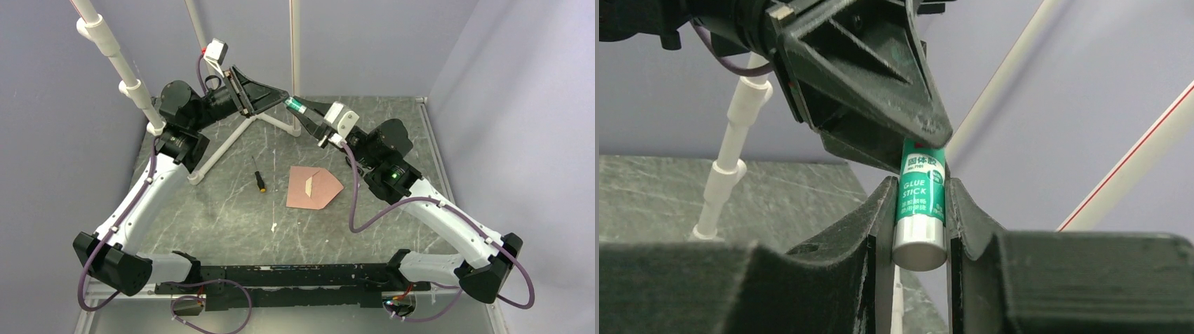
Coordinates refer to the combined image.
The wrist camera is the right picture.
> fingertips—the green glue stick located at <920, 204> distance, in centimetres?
2.7cm
